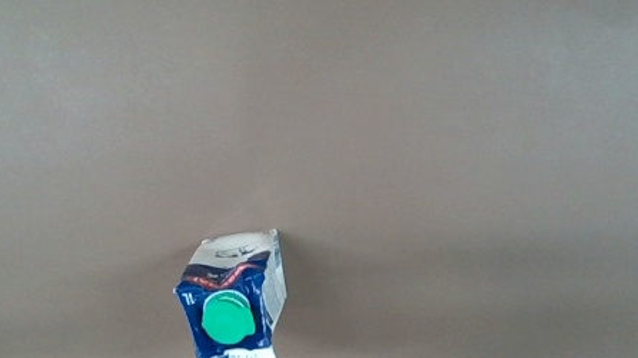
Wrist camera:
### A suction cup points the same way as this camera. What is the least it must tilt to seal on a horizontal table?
5 deg.

